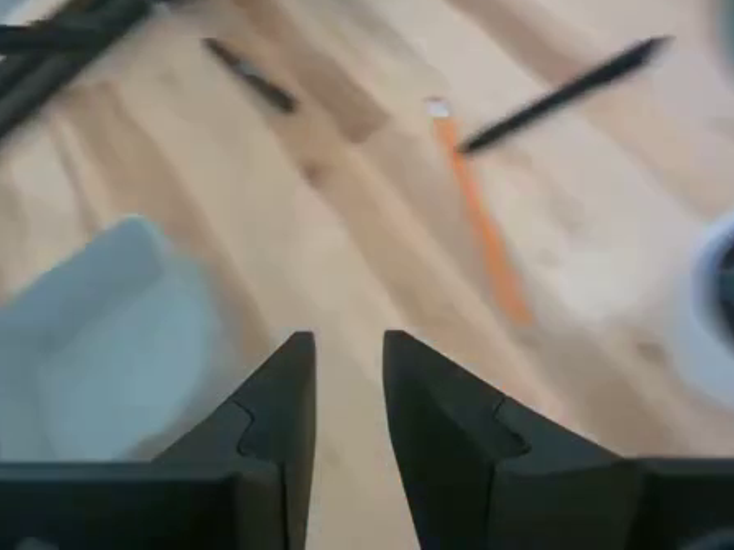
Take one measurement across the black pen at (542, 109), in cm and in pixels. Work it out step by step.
Real size ≈ 15.0 cm
Edges: (467, 152), (669, 39)
Size in pixels = √((669 − 467)² + (152 − 39)²) = 231 px
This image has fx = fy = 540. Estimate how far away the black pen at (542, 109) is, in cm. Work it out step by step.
Distance = focal length × real size / size in pixels = 540 × 15.0 / 231 = 35.1 cm
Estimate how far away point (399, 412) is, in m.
0.097
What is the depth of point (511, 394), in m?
0.323
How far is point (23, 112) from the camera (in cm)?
58.3
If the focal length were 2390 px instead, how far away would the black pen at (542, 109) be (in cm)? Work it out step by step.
Distance = focal length × real size / size in pixels = 2390 × 15.0 / 231 = 155.2 cm
